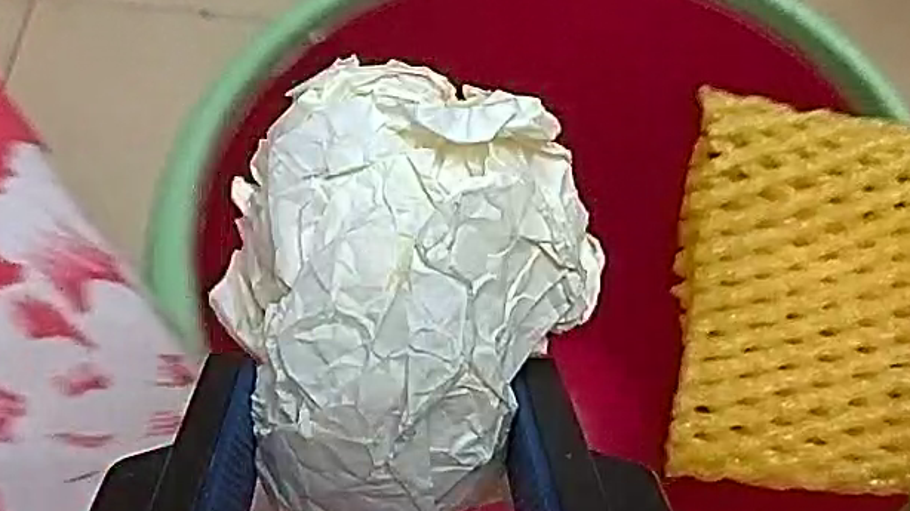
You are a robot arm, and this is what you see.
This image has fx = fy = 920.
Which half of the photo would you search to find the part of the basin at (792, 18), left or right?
right
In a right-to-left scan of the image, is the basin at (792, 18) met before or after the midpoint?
before
